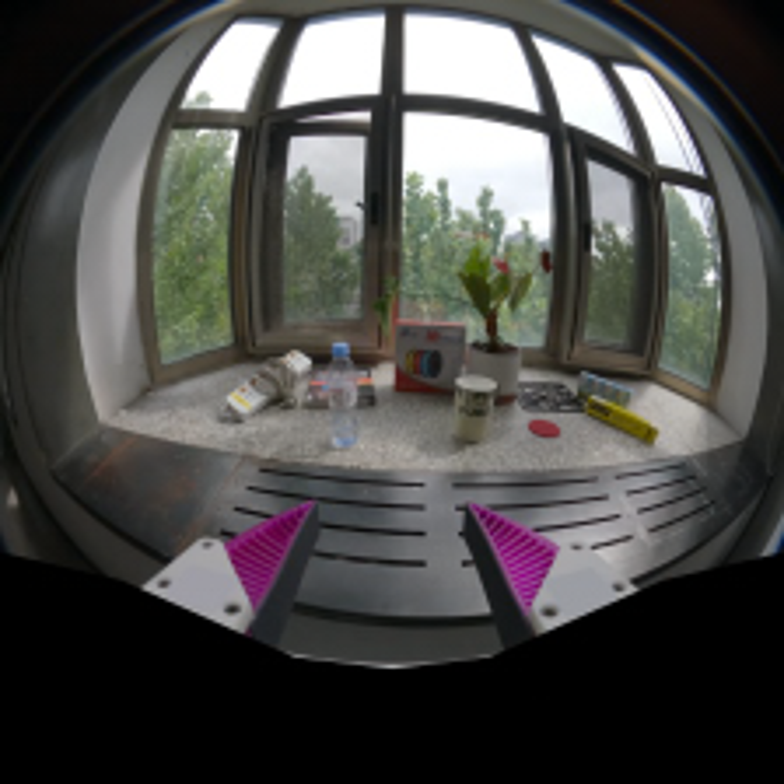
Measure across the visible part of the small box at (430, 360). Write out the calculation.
Actual size ≈ 20.1 cm
Edges: (430, 323), (430, 390)
Apparent size = 390 - 323 = 67 px
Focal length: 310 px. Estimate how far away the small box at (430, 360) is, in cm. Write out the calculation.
Depth = focal length * actual size / apparent size = 310 * 20.1 / 67 = 93.0 cm
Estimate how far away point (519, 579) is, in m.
0.081
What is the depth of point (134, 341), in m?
0.794
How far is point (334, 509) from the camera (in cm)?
46.6
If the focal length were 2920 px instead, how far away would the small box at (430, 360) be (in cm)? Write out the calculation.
Depth = focal length * actual size / apparent size = 2920 * 20.1 / 67 = 876.0 cm
